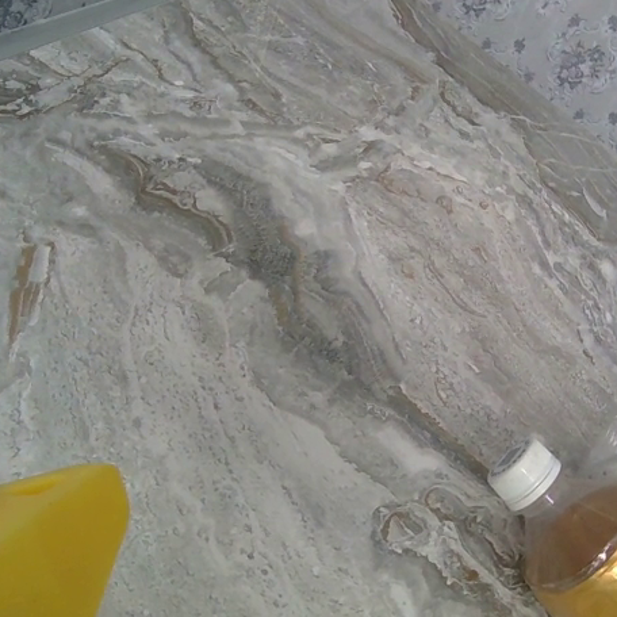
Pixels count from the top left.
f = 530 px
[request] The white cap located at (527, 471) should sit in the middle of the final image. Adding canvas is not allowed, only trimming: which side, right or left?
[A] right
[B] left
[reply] B
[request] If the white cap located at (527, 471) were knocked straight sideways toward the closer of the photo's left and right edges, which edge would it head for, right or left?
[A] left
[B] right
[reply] B
